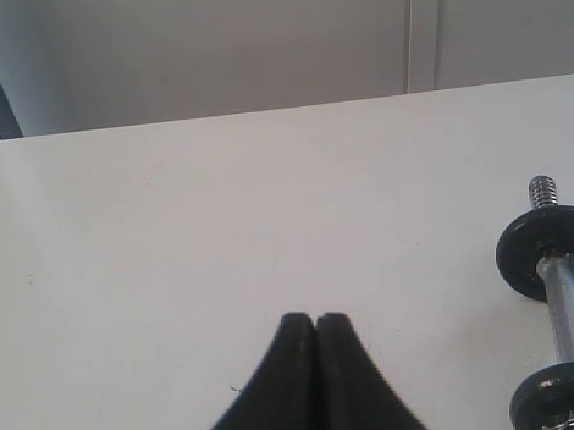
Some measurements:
if the hand moves 200 millimetres straight ahead, does it still fall short of the black disc at <561, 229>
(A) No (B) Yes
Answer:
B
sideways offset the black disc at <561, 229> vs gripper
(A) right by 194 millimetres (B) left by 194 millimetres
Answer:
A
